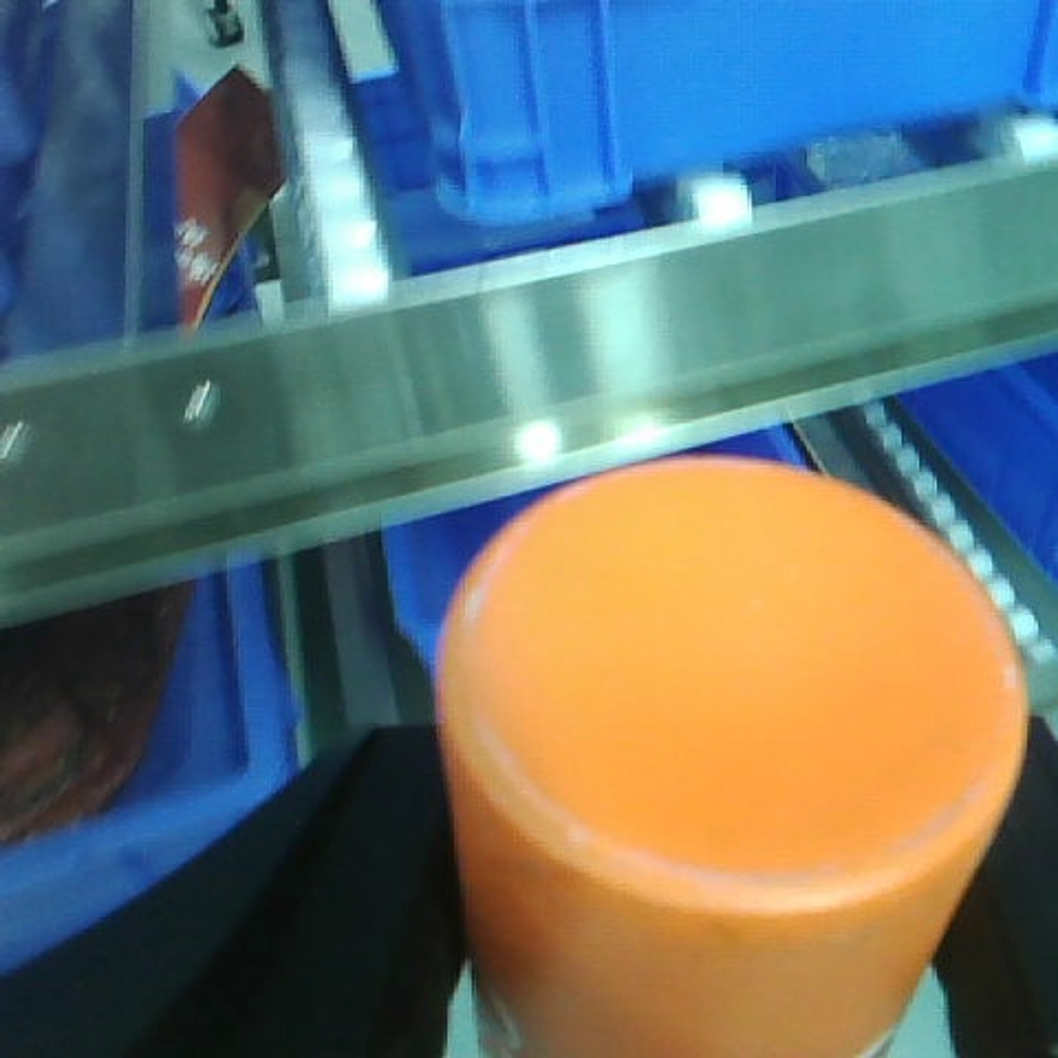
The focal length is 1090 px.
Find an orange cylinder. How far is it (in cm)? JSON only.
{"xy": [728, 684], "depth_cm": 8.5}
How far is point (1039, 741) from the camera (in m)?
0.101
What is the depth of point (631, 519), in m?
0.096
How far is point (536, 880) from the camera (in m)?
0.080
